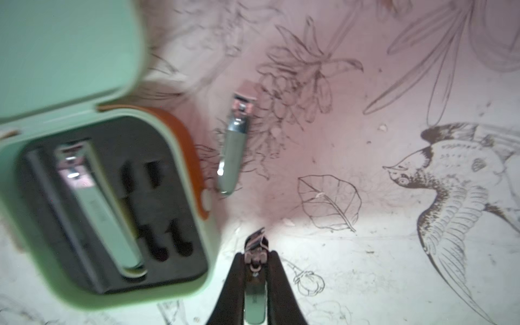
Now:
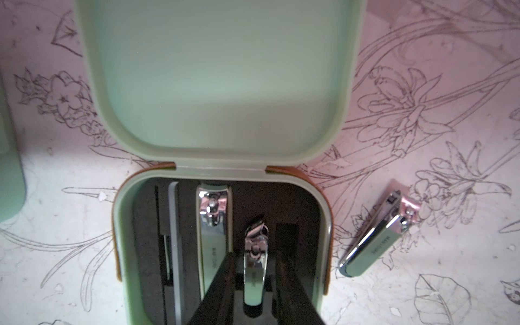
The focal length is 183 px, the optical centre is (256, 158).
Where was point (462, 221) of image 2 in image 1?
[322, 111]
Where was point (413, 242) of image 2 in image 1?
[280, 145]
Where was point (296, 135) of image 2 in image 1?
[126, 58]
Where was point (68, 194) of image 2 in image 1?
out of view
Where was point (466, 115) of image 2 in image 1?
out of view
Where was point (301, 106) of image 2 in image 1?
[118, 26]
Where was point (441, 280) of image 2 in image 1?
[322, 179]
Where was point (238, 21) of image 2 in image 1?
out of view
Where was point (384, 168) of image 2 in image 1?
[224, 72]
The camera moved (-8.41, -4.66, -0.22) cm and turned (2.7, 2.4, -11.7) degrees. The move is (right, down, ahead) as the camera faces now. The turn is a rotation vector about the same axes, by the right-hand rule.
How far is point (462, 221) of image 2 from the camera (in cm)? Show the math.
In image 1: (322, 111)
Lens distortion: small
Without the rotation = (322, 111) rotated by (-2.7, -2.4, 11.7) degrees = (320, 134)
Shift in x = 320 − 462 = -142 px
Pixels from centre = 320 − 256 = 64 px
Depth = (focal length × move right − pixels from centre × move ahead) / shift = (183 × (-8.41) − 64 × (-0.22)) / (-142) = (-1539.03 − (-14.08)) / (-142) = -1524.95 / (-142) = 10.7 cm
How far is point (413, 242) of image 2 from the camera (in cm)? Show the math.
In image 1: (280, 145)
Lens distortion: small, but non-square pixels can throw off triangulation
Depth by eye ≈ 11.0 cm
